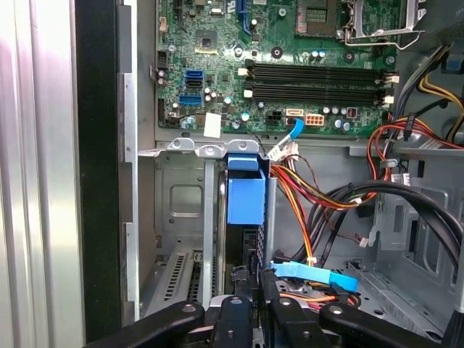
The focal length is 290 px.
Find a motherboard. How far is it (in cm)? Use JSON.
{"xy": [263, 64], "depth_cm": 28.9}
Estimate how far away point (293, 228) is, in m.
0.327
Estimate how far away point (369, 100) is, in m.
0.298
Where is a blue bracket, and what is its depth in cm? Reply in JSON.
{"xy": [287, 270], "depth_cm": 20.0}
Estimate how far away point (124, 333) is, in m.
0.091
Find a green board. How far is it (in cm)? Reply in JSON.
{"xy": [216, 58], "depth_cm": 29.2}
